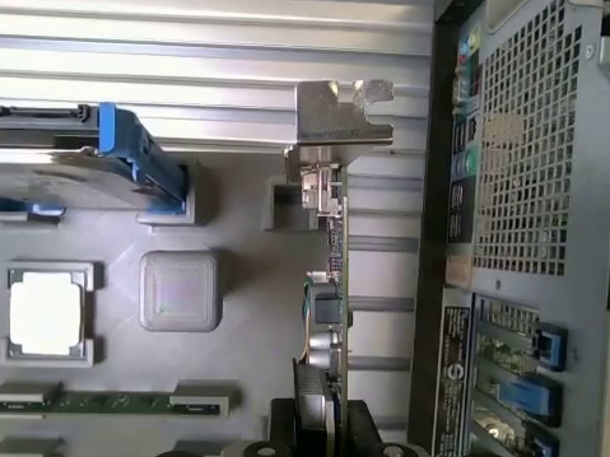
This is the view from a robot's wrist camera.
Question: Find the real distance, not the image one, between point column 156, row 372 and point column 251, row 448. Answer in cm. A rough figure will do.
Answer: 22 cm.

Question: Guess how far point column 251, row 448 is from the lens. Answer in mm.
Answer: 107 mm.

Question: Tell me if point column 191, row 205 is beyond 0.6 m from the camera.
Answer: No.

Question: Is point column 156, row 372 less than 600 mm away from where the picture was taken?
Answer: Yes.

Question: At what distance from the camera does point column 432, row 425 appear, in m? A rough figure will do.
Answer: 0.31 m.

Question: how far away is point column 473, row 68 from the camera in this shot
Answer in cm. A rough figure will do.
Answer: 29 cm.

